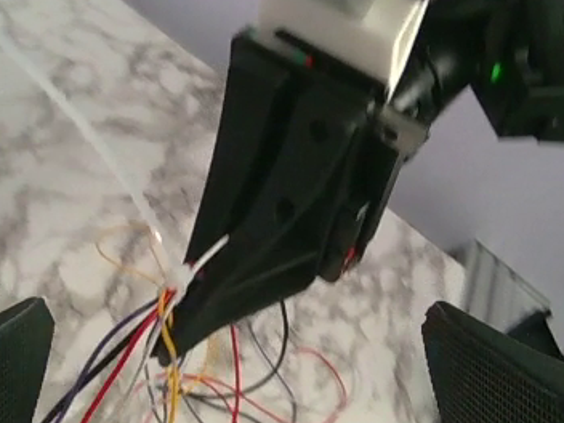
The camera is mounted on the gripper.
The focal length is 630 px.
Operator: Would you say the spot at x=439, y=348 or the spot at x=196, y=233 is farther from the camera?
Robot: The spot at x=196, y=233
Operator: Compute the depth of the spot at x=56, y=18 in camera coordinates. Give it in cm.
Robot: Approx. 72.5 centimetres
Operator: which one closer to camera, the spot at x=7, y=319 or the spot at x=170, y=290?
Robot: The spot at x=7, y=319
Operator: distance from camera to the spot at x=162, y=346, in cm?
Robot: Approx. 24.3 centimetres
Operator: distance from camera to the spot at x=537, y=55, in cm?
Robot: Approx. 28.3 centimetres
